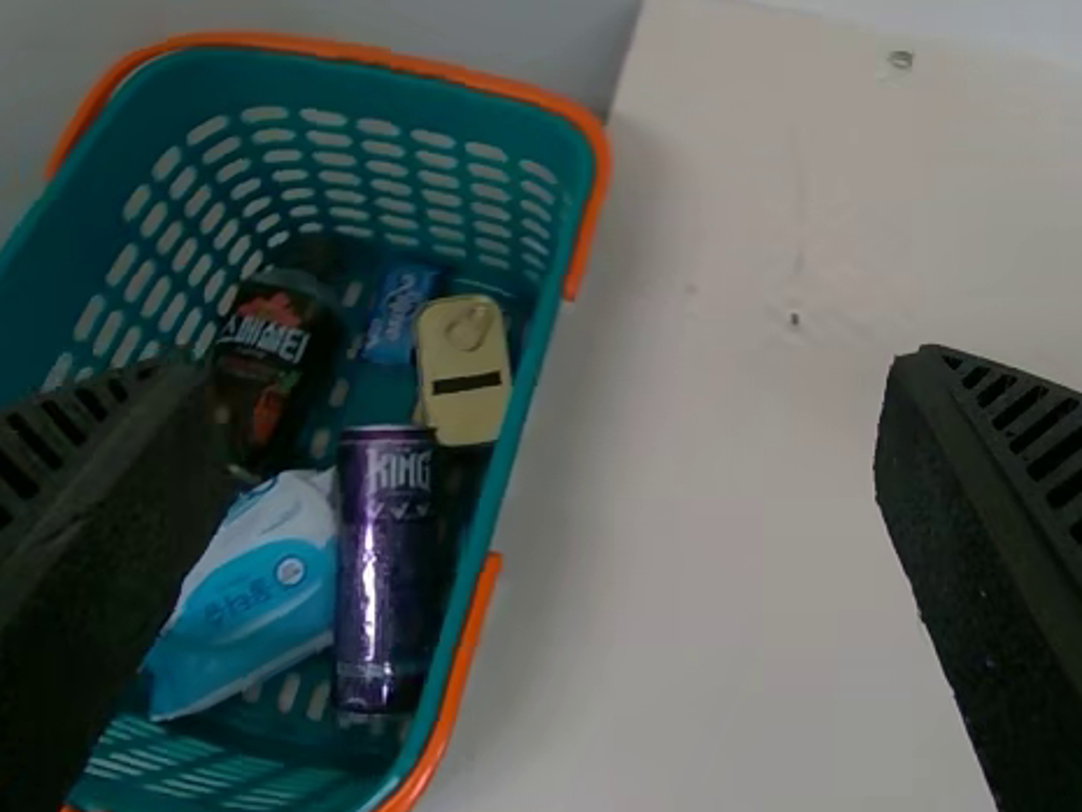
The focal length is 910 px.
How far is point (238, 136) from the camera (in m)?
0.54
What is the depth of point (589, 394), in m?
0.46
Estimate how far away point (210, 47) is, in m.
0.50
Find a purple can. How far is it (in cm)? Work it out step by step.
Position in the image: (394, 531)
Opposite edges: (391, 711), (395, 427)
Span in the image = sqrt((395 - 391)**2 + (711 - 427)**2) = 284 px
Real span ~ 14.6 cm
Distance = focal length * real span / span in the image = 910 * 14.6 / 284 = 46.8 cm
